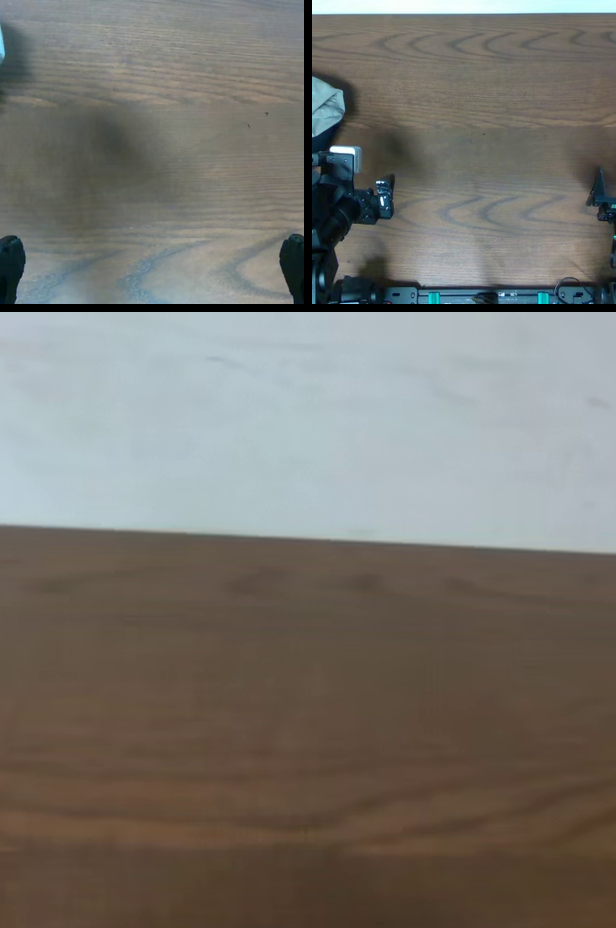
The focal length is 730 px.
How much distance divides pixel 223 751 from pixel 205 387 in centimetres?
29.9

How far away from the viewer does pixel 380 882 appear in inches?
11.99

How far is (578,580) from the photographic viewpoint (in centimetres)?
57.8

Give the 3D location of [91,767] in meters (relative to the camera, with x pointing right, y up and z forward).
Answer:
(-0.105, -0.072, 0.356)

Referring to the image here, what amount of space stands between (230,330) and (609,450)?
0.309 m

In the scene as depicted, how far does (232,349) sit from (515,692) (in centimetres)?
31.6

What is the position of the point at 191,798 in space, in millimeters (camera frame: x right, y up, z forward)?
(-54, -84, 341)

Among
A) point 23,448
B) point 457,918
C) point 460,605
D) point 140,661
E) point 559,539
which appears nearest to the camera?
point 457,918

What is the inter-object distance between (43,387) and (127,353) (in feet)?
0.223

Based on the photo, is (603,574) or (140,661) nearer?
(140,661)

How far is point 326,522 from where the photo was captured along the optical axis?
601mm

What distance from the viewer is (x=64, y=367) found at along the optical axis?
1.767ft

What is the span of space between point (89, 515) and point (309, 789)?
34.3cm

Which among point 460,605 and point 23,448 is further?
point 23,448

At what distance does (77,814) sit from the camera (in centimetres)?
32.7

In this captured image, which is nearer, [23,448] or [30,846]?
[30,846]

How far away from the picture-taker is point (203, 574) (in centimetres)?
54.6

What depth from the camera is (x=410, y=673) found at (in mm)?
447

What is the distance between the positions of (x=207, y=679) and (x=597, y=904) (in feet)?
0.772

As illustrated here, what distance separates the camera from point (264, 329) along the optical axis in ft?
1.734

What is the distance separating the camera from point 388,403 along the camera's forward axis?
1.823 feet

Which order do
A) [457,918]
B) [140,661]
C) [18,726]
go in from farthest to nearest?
[140,661] > [18,726] > [457,918]

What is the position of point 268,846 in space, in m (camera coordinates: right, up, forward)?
(-0.017, -0.099, 0.319)
